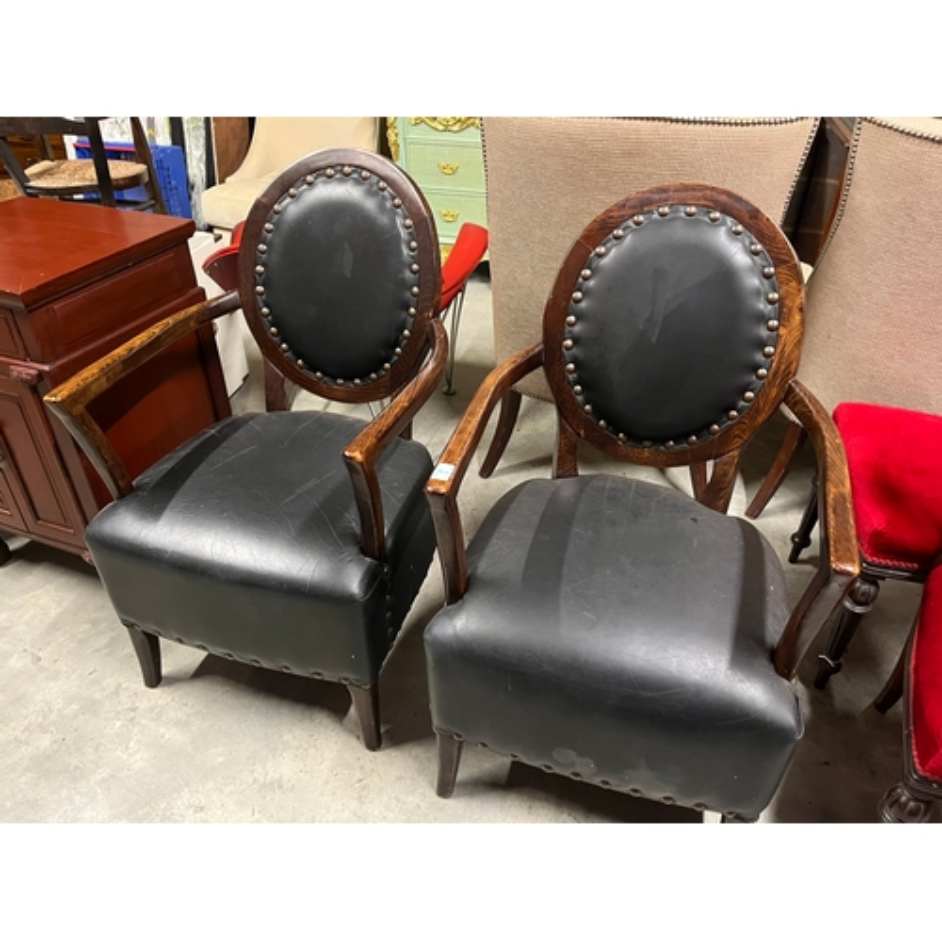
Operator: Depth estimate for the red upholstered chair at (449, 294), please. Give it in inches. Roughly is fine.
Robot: The camera is 83 in from the red upholstered chair at (449, 294).
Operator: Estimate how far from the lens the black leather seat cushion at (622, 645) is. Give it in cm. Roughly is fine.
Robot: Roughly 123 cm from the viewpoint.
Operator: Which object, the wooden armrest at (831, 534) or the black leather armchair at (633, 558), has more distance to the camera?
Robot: That's the black leather armchair.
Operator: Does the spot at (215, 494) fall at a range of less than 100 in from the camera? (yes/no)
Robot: Yes.
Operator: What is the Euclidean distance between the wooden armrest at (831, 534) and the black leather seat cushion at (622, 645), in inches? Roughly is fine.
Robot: Somewhere around 12 in.
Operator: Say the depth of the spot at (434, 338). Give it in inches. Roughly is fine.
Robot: 62 in from the camera.
